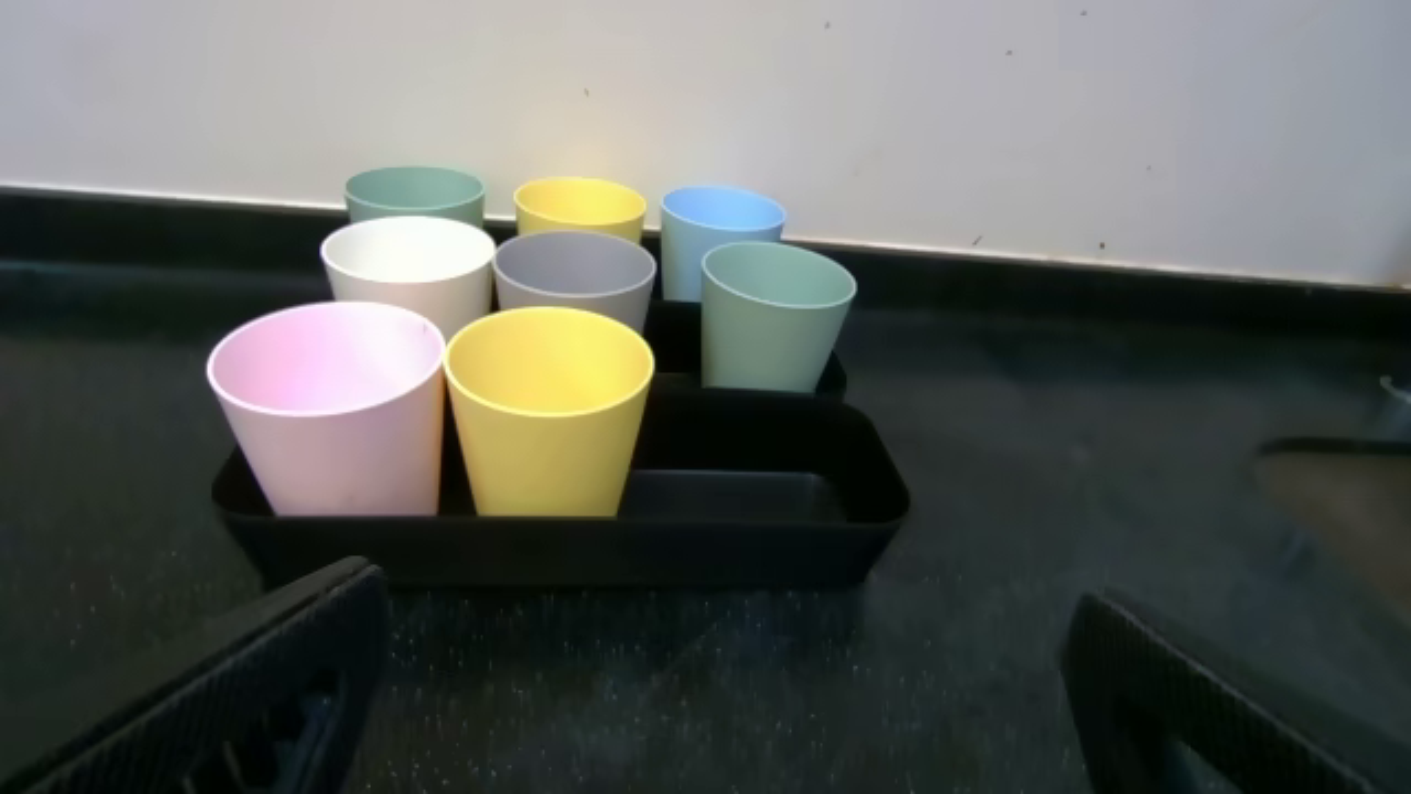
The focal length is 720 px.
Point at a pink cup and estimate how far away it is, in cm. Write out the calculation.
Position in the image: (325, 371)
Edges: (326, 303), (326, 514)
Apparent span = 514 - 303 = 211 px
True span ≈ 7.8 cm
Distance = focal length × true span / apparent span = 720 × 7.8 / 211 = 26.6 cm
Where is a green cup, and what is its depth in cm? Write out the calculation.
Position in the image: (805, 285)
Edges: (703, 311), (844, 320)
Apparent span = √((844 - 703)² + (320 - 311)²) = 141 px
True span ≈ 6.5 cm
Distance = focal length × true span / apparent span = 720 × 6.5 / 141 = 33.2 cm
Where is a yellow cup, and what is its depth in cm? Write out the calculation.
Position in the image: (552, 365)
Edges: (548, 307), (548, 514)
Apparent span = 514 - 307 = 207 px
True span ≈ 8.2 cm
Distance = focal length × true span / apparent span = 720 × 8.2 / 207 = 28.5 cm
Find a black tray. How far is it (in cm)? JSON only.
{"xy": [766, 499], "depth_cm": 33.3}
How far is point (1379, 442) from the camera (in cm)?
45.9
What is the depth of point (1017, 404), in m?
0.439
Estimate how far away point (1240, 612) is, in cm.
31.3
